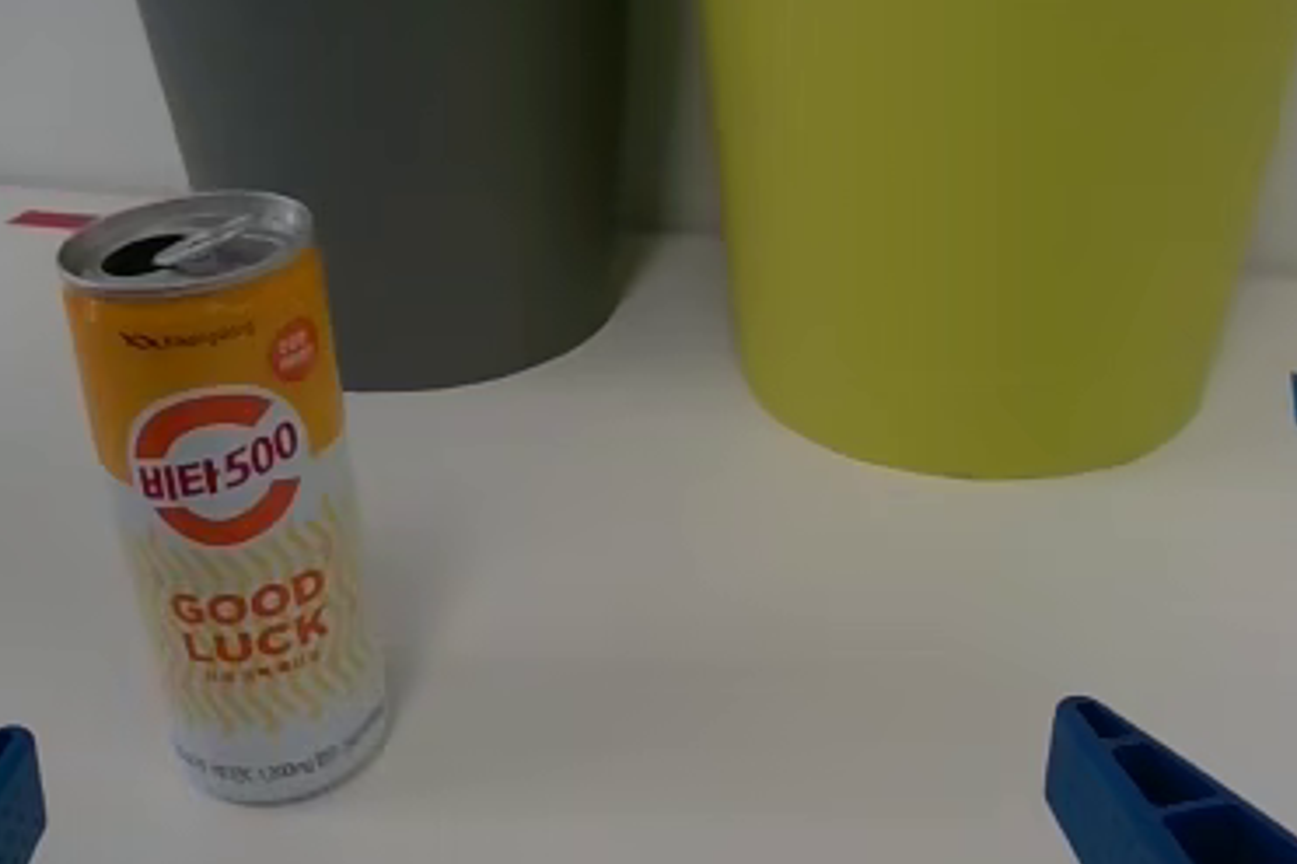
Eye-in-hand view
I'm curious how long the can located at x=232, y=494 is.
about 14.0 centimeters
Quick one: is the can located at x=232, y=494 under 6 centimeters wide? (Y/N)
Y
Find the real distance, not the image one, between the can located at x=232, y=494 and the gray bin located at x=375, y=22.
about 20.0 centimeters
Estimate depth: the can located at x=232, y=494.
about 27.7 centimeters
